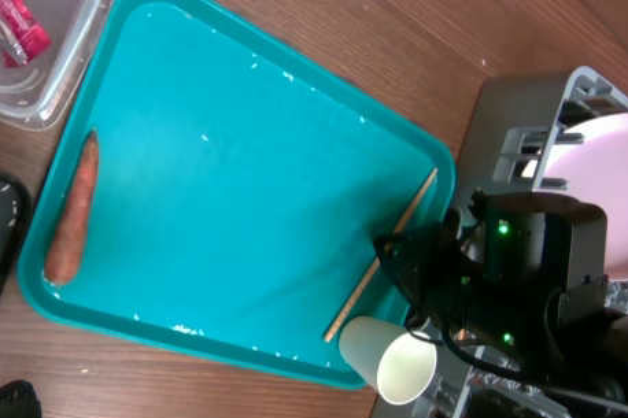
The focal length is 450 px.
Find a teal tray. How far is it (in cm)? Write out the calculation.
Position in the image: (266, 169)
Opposite edges: (186, 352), (298, 54)
Apparent size = √((298 − 186)² + (352 − 54)²) = 318 px
Physical size ≈ 30.2 cm
Distance from the camera = focal length × physical size / apparent size = 450 × 30.2 / 318 = 42.7 cm
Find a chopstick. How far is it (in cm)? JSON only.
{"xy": [339, 321], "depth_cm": 50.3}
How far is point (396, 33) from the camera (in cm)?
47.6
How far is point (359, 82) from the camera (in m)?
0.468
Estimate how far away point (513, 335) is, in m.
0.314
